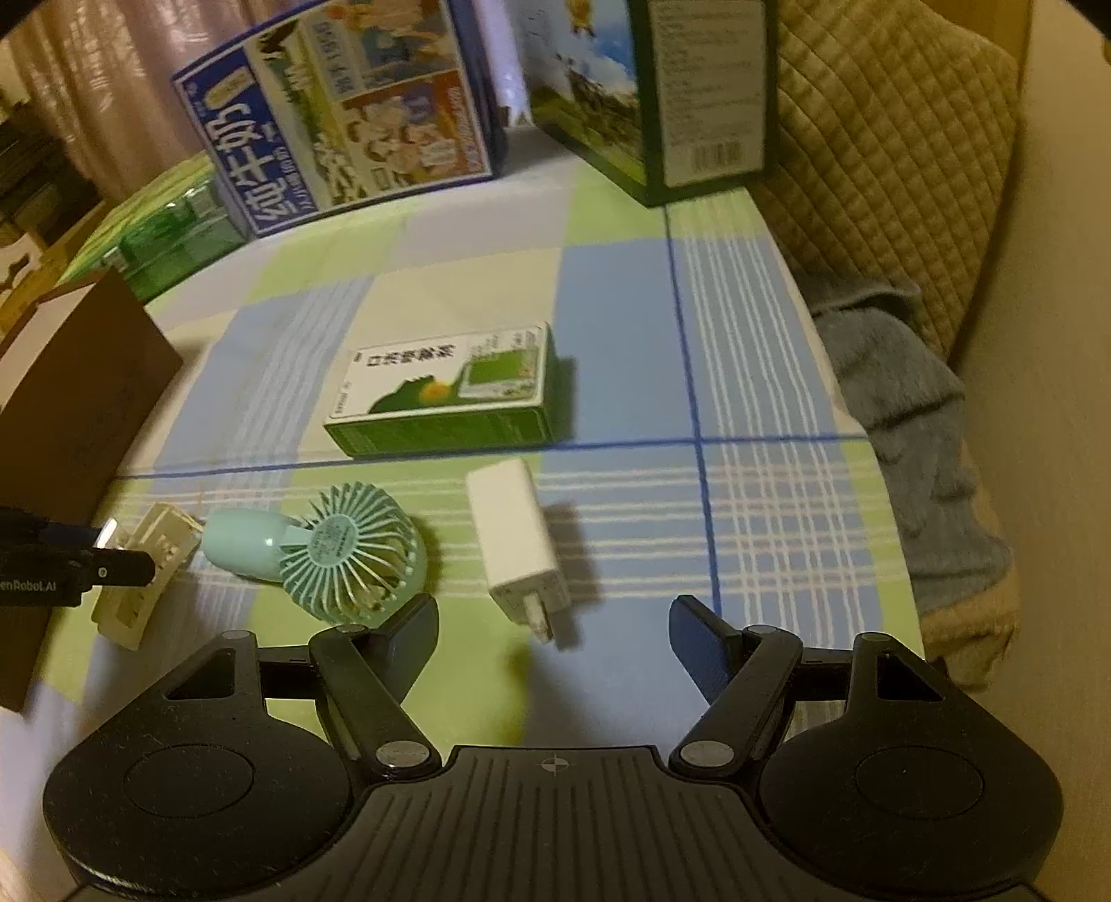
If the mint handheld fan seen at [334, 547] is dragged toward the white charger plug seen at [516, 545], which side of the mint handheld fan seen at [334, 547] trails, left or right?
left
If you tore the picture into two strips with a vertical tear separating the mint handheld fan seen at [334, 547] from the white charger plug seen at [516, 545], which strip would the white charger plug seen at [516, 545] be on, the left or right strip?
right
